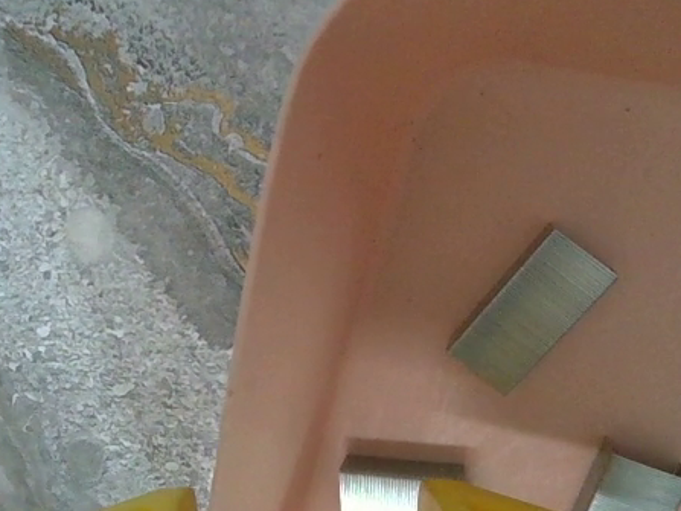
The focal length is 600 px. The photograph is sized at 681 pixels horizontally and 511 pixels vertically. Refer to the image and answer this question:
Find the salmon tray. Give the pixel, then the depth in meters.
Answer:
(268,302), 0.072 meters

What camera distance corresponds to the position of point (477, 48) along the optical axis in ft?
0.299

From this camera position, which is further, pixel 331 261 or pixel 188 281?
pixel 188 281

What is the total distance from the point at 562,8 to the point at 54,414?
0.130 m

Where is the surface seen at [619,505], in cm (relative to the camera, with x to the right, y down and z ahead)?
(4.6, 4.2, 9.9)

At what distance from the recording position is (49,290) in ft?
0.419

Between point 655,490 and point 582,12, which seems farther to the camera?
point 655,490

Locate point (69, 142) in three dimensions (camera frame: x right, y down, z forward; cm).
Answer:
(-5.6, -2.3, 12.0)

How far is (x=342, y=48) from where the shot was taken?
2.56 inches

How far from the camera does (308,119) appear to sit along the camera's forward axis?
0.215 feet

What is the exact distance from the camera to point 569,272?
9.8cm

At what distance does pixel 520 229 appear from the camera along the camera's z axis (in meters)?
0.100

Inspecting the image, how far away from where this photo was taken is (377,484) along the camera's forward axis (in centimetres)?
11.1

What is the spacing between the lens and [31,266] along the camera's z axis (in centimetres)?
12.8

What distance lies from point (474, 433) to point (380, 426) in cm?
1.7

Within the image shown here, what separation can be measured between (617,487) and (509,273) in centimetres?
4.0

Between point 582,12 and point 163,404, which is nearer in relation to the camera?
point 582,12

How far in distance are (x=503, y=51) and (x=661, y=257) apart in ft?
0.133
